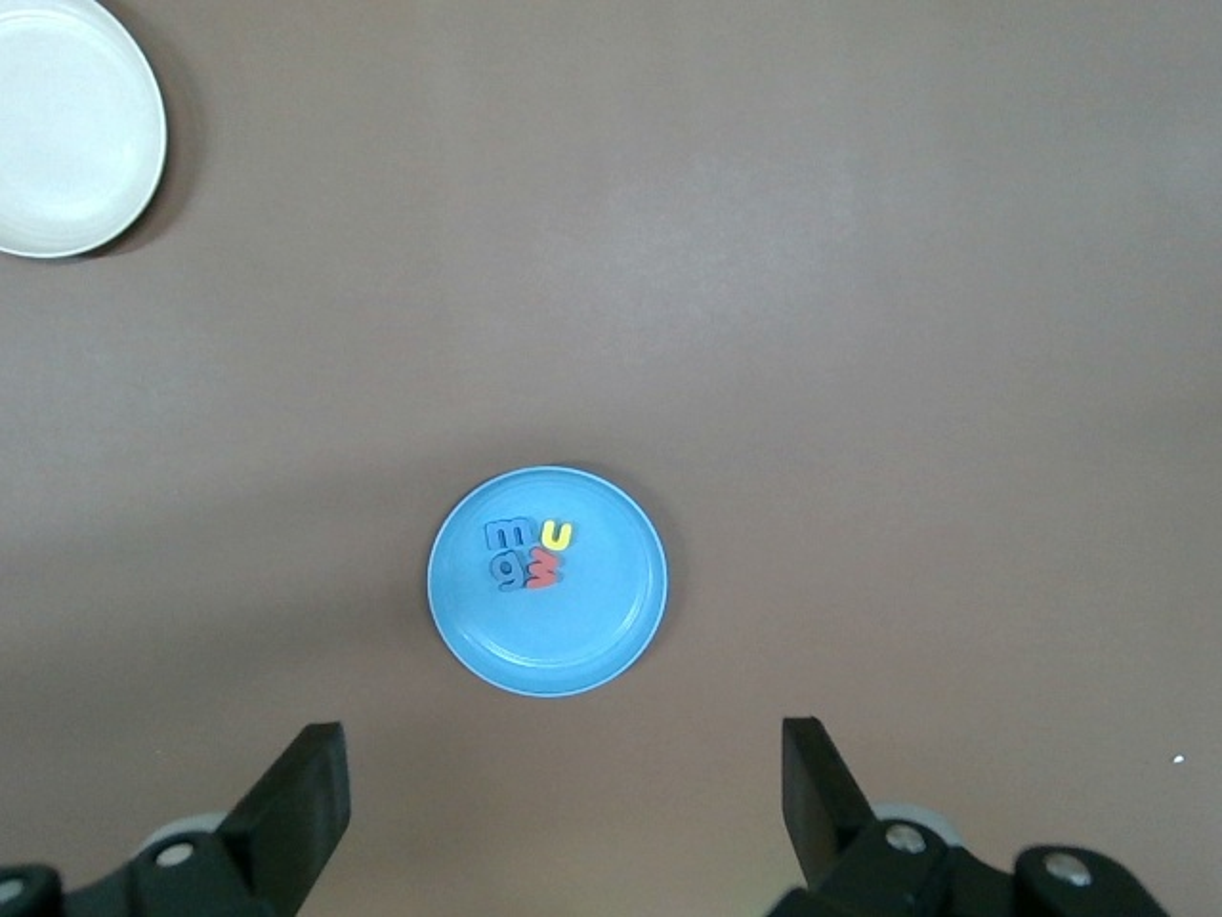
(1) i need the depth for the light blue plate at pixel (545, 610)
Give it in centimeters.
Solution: The depth is 63.1 cm.
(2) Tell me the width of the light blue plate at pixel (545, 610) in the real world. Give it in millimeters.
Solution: Around 196 mm across.
